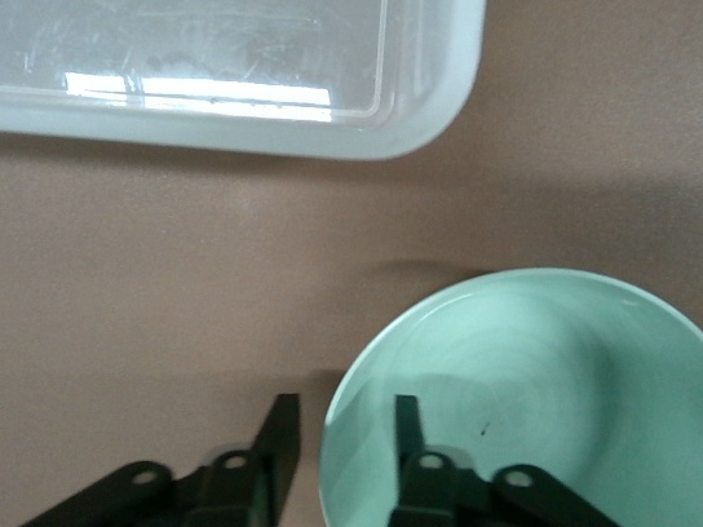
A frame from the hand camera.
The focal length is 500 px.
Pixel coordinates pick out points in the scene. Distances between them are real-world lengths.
The spot at pixel [584, 402] and the spot at pixel [56, 332]: distance?
Answer: 19.4 cm
For this photo, is the spot at pixel [96, 513] or the spot at pixel [132, 322] closer to the camera?
Answer: the spot at pixel [96, 513]
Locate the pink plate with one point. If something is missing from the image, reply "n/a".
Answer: n/a
